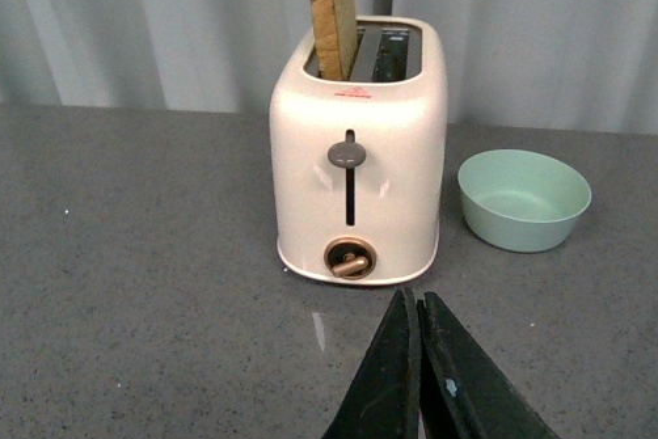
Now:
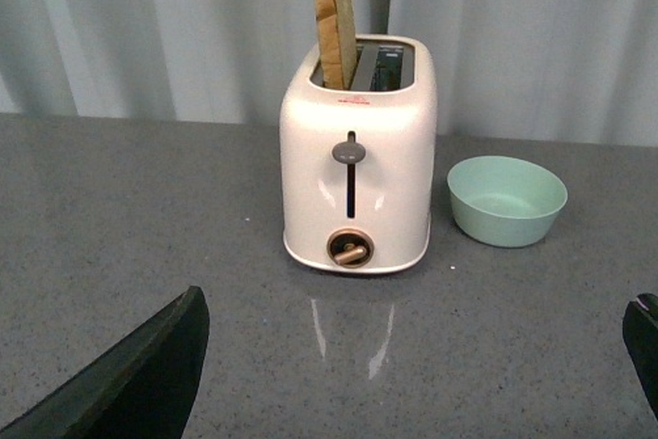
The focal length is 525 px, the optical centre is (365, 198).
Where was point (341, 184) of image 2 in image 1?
[339, 188]
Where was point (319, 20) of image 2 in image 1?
[313, 0]
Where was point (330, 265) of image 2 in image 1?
[328, 276]
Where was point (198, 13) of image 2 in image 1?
out of view
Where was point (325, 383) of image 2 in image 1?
[322, 415]
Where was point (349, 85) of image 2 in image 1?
[348, 74]
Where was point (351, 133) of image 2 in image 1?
[350, 131]
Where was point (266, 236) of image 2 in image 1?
[259, 240]
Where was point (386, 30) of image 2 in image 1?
[389, 11]
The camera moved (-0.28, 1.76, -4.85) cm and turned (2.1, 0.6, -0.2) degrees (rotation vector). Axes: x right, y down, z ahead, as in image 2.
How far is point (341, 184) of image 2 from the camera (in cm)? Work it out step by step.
Same point in image 1: (339, 188)
Lens distortion: small
Without the rotation = (339, 188) rotated by (-2.1, -0.6, 0.2) degrees = (333, 207)
Parallax in y = 207 - 184 = 23 px
Pixels from centre = 207 - 198 = 9 px
Depth = (focal length · move down - pixels from centre · move ahead) / parallax = (525 · 1.76 - 9 · (-4.85)) / 23 = (924 - (-43.65)) / 23 = 967.65 / 23 = 42.1 cm
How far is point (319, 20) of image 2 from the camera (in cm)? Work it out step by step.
Same point in image 1: (313, 0)
Lens distortion: small
Without the rotation = (313, 0) rotated by (-2.1, -0.6, 0.2) degrees = (309, 21)
Parallax in x = 309 - 319 = -10 px
Pixels from centre = 309 - 365 = -56 px
Depth = (focal length · move right - pixels from centre · move ahead) / parallax = (525 · (-0.28) - (-56) · (-4.85)) / (-10) = (-147 - 271.6) / (-10) = -418.6 / (-10) = 41.9 cm
